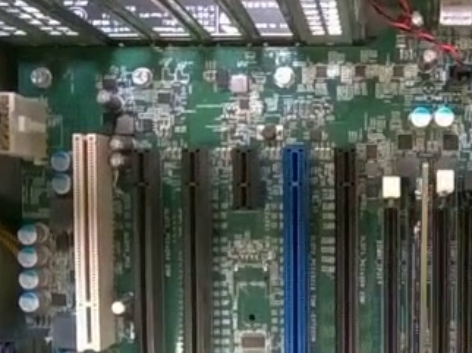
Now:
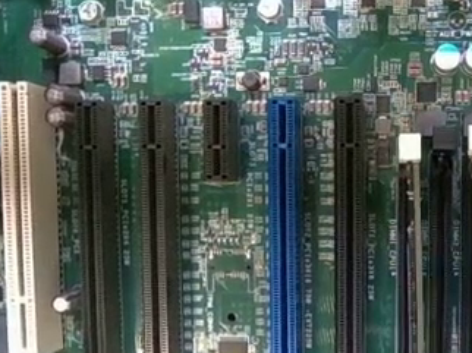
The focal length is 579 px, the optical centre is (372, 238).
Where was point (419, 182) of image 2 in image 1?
[399, 211]
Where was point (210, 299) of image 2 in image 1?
[235, 303]
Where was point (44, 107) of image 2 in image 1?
[107, 153]
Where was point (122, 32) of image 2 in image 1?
[166, 94]
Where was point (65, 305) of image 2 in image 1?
[121, 308]
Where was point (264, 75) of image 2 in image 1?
[279, 128]
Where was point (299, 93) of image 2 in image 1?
[307, 142]
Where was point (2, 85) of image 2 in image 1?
[75, 136]
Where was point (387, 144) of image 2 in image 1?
[375, 182]
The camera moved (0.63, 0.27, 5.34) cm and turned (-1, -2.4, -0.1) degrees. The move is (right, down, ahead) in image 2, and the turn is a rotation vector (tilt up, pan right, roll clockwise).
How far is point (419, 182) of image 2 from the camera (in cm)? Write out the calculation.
Same point in image 1: (399, 211)
Lens distortion: small
Without the rotation = (399, 211) rotated by (1, 2.4, 0.1) degrees = (423, 201)
Parallax in y = 201 - 182 = 19 px
Pixels from centre = 201 - 238 = -37 px
Depth = (focal length * move down - pixels from centre * move ahead) / parallax = (579 * 0.27 - (-37) * 5.34) / 19 = (156.33 - (-197.58)) / 19 = 353.91 / 19 = 18.6 cm
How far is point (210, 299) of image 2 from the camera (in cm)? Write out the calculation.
Same point in image 1: (235, 303)
Lens distortion: small
Without the rotation = (235, 303) rotated by (1, 2.4, 0.1) degrees = (260, 292)
Parallax in x = 260 - 210 = 50 px
Pixels from centre = 260 - 372 = -112 px
Depth = (focal length * move right - pixels from centre * move ahead) / parallax = (579 * 0.63 - (-112) * 5.34) / 50 = (364.77 - (-598.08)) / 50 = 962.85 / 50 = 19.3 cm
